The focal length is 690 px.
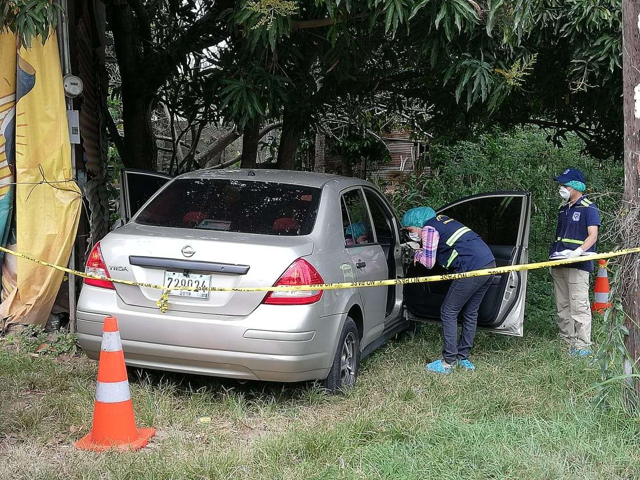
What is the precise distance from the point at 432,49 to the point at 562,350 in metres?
2.83

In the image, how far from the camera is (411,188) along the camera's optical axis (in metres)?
11.9

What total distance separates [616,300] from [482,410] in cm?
108

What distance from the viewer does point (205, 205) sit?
502cm

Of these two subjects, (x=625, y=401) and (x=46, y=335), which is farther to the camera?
(x=46, y=335)

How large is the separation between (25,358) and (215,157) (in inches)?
377

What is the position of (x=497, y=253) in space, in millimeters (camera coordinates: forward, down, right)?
(6179, 123, 1583)

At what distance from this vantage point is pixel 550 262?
4832 millimetres

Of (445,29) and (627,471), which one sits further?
(445,29)

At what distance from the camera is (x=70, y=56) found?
630cm

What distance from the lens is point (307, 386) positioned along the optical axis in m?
4.88

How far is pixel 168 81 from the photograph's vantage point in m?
9.86

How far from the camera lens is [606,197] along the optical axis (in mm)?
10353

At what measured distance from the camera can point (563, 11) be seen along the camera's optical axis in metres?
6.18

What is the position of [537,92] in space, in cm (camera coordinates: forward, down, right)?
(863, -184, 271)

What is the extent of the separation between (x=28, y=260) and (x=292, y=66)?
3.64 metres

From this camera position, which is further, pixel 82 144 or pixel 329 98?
pixel 329 98

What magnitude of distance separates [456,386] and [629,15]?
2670 millimetres

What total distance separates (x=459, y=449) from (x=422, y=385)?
1334 mm

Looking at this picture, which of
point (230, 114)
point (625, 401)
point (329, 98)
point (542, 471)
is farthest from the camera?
point (329, 98)

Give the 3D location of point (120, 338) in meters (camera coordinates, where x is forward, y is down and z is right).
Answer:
(4.08, 0.58, -1.18)

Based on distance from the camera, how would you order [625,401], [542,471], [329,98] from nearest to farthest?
[542,471]
[625,401]
[329,98]

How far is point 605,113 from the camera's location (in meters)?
8.21
